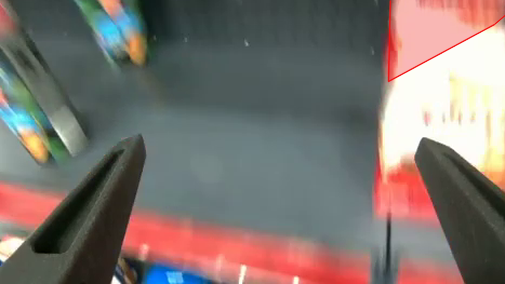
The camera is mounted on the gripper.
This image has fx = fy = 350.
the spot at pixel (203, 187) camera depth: 339 mm
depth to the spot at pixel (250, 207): 315 mm
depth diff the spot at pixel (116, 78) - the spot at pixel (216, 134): 105 mm
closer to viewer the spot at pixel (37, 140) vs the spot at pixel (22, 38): The spot at pixel (22, 38)
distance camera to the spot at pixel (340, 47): 491 mm
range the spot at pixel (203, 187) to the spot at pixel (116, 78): 252 mm
